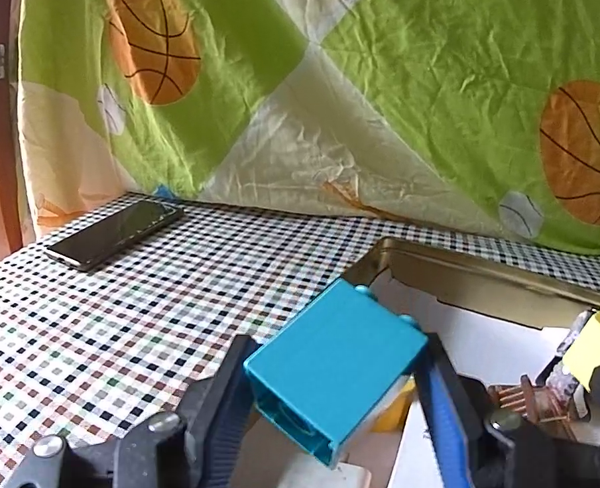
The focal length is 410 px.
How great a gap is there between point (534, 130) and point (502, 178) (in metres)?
0.064

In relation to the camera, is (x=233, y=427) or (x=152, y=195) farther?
(x=152, y=195)

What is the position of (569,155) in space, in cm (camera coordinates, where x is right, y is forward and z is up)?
(28.2, 35.2, 9.4)

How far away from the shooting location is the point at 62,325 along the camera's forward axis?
264 millimetres

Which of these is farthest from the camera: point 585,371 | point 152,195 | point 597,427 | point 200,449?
point 152,195

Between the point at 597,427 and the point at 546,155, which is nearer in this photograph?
the point at 597,427

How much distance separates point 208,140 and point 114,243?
0.157 metres

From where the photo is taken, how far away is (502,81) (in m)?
0.344

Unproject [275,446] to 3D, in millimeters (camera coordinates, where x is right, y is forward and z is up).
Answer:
(-13, 180, -98)

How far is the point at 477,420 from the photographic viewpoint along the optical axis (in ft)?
0.245

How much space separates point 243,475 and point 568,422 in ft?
0.571

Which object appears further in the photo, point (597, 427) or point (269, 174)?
point (269, 174)

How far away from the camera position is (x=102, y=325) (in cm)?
27.0

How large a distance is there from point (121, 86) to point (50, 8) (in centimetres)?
17.4

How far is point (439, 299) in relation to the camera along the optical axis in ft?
1.018

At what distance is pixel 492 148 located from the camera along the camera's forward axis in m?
0.380

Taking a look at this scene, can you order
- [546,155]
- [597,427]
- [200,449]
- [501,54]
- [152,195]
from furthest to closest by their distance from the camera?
[152,195] → [546,155] → [501,54] → [597,427] → [200,449]

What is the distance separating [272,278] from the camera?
0.347m

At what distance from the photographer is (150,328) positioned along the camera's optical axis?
0.899 feet

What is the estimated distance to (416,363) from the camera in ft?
0.325

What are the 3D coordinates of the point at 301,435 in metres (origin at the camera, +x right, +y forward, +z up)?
(0.000, 0.103, -0.052)

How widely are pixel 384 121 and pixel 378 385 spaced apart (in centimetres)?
36.3

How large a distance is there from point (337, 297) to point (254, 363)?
0.030m
